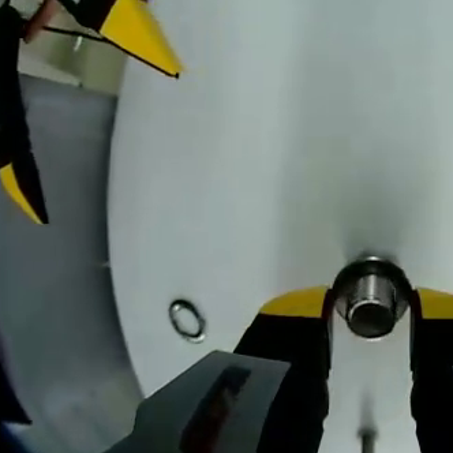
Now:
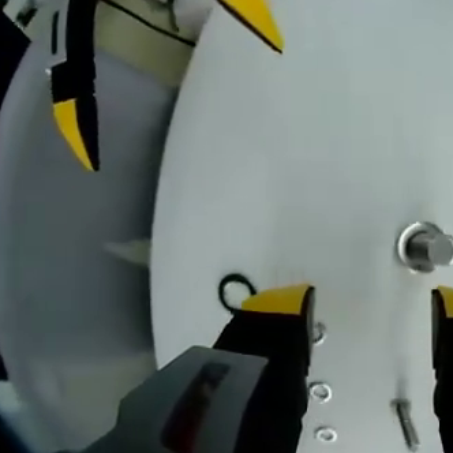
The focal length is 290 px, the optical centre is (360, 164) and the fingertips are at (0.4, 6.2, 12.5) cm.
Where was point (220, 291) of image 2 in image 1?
[171, 316]
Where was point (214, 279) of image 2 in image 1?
[166, 303]
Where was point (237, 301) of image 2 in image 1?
[190, 327]
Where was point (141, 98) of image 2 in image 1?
[83, 117]
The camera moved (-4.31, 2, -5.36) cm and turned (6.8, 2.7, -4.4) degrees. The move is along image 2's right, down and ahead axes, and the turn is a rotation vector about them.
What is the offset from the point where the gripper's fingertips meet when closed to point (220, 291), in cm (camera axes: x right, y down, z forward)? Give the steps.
In image 1: (171, 316)
Lens distortion: too large to triangulate
Depth by eye ≈ 19.2 cm
Right of the camera ≈ -11.0 cm
Down from the camera ≈ 9.9 cm
Offset = (right, down, depth) - fingertips = (-11.0, 9.9, 19.2) - (0.4, 6.2, 12.5) = (-11.4, 3.7, 6.7) cm
Between the fingers? no
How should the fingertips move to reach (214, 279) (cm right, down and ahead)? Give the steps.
In image 1: (166, 303)
Lens distortion: too large to triangulate
Depth by eye ≈ 19.5 cm
Right of the camera ≈ -11.5 cm
Down from the camera ≈ 9.0 cm
Offset = (right, down, depth) - fingertips = (-11.5, 9.0, 19.5) - (0.4, 6.2, 12.5) = (-11.9, 2.8, 7.0) cm
Between the fingers? no
